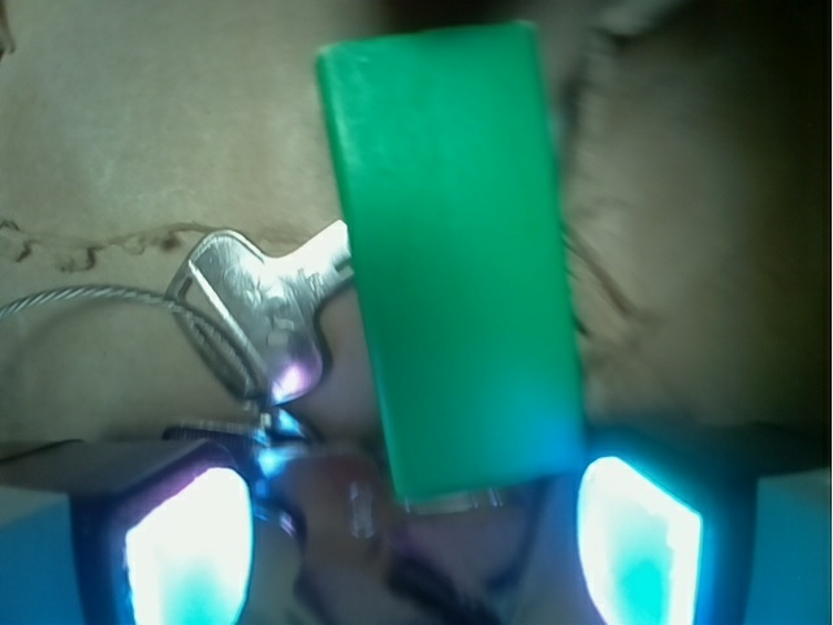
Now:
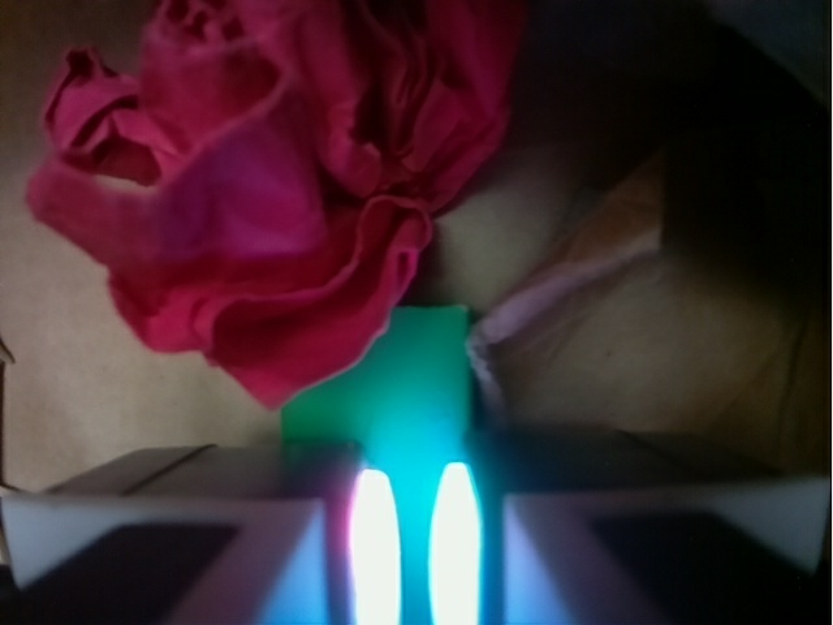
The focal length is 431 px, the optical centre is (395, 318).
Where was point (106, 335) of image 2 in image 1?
[138, 19]
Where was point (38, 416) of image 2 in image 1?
[27, 114]
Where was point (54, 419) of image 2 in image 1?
[47, 119]
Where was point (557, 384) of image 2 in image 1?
[641, 144]
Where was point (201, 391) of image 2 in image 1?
[249, 96]
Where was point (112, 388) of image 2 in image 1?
[134, 83]
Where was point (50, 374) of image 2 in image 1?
[54, 63]
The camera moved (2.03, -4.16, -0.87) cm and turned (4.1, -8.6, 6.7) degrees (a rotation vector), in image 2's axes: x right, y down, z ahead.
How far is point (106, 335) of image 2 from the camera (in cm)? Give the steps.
Same point in image 1: (138, 19)
Lens distortion: too large to triangulate
Depth by eye ≈ 8.1 cm
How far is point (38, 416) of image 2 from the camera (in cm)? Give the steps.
Same point in image 1: (27, 114)
Lens distortion: too large to triangulate
Depth by eye ≈ 8.2 cm
